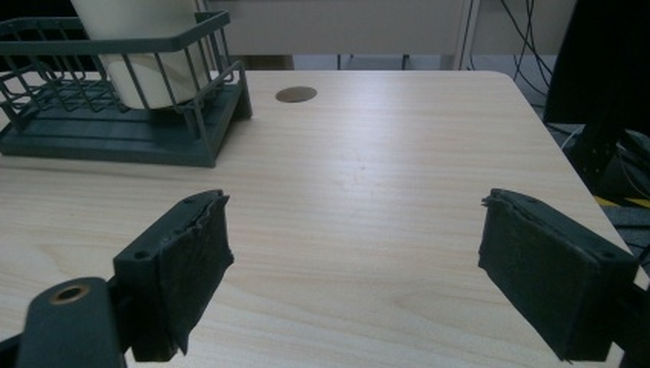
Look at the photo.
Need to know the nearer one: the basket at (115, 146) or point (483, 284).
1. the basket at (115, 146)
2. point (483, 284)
2.

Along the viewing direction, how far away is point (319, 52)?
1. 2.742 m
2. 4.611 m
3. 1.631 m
3.

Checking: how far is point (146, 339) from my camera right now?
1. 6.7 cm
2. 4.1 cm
1.

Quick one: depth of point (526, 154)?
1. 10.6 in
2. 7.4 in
1.

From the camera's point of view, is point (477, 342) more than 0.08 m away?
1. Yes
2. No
1.

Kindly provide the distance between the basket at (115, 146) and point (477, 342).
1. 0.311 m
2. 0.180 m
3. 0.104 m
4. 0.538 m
1.

